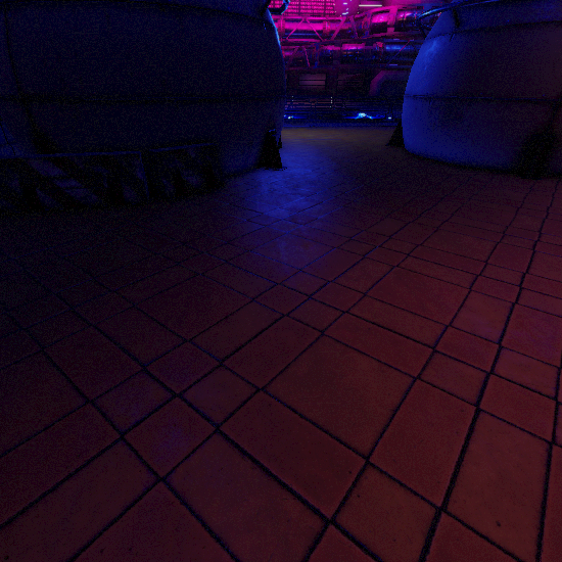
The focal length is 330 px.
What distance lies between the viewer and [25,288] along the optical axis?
143 inches

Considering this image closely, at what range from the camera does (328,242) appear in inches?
193

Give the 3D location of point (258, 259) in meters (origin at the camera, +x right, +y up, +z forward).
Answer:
(-0.31, 0.28, 4.40)

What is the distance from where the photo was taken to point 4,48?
21.1 ft

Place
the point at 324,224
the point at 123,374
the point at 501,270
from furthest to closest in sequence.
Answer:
the point at 324,224
the point at 501,270
the point at 123,374

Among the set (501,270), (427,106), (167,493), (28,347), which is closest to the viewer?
(167,493)

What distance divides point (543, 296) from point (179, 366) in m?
3.95

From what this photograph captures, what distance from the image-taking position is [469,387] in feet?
8.32

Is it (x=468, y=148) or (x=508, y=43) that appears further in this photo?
(x=468, y=148)

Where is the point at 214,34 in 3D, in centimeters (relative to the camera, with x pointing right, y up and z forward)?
(-136, 496, 682)

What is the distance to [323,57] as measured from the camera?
113ft

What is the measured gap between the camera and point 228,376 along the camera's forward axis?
8.44 ft

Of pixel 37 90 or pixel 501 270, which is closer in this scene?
pixel 501 270

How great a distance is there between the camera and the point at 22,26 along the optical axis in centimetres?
618

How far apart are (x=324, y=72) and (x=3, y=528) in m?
49.7

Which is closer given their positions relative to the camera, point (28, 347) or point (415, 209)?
point (28, 347)

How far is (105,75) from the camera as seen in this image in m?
6.32

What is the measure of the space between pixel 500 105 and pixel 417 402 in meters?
9.38

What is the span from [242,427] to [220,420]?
17cm

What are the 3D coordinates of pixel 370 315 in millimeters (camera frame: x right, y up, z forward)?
(907, -359, 3341)

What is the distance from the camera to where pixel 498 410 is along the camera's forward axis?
7.73 ft

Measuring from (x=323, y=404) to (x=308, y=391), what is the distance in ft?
0.50

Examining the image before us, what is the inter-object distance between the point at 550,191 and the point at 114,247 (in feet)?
29.7
